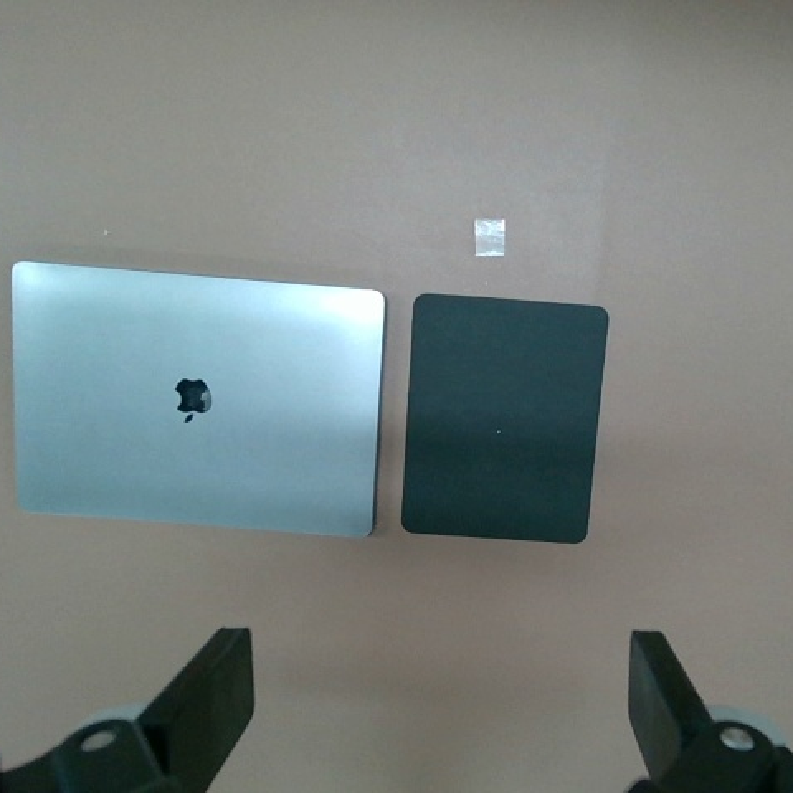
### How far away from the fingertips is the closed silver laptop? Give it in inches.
17 in.

